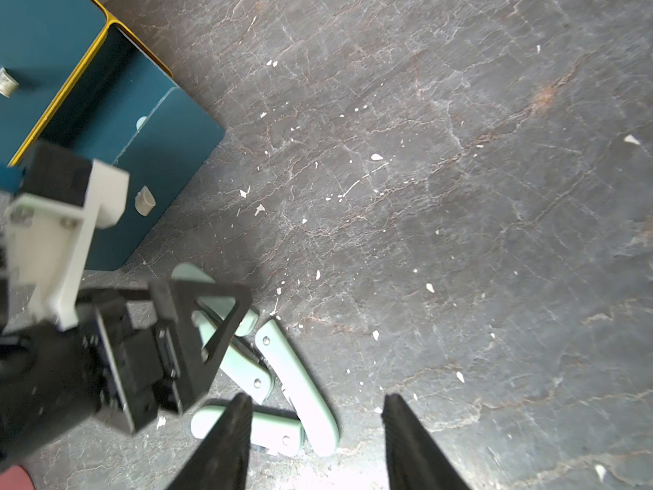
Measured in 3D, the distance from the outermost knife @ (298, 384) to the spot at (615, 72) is 29.9 cm.
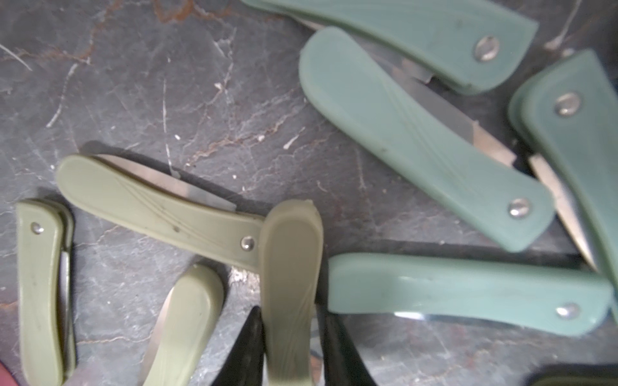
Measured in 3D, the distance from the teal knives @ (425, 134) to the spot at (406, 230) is 3.4 cm.
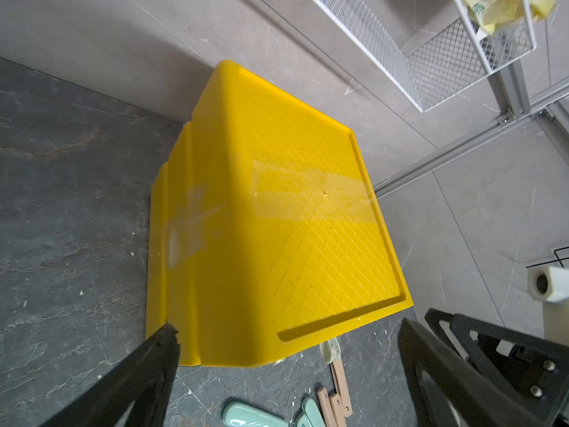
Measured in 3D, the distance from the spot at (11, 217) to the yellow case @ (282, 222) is 28.0 cm.
